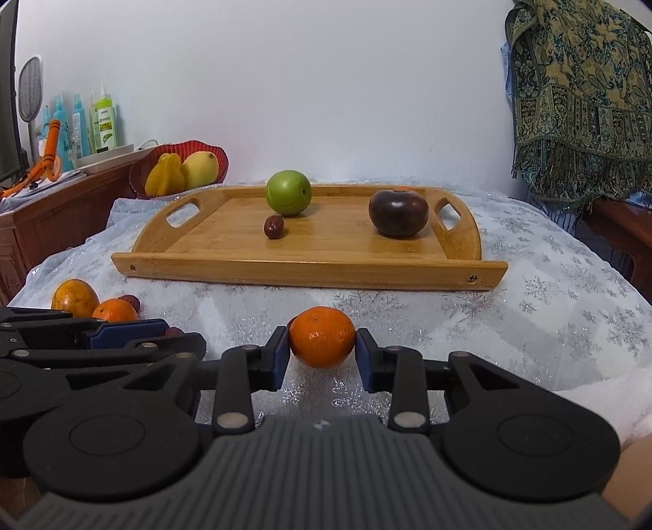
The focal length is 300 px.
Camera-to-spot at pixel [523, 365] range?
Approx. 16.7 centimetres.
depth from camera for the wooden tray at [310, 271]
Approx. 24.6 centimetres.
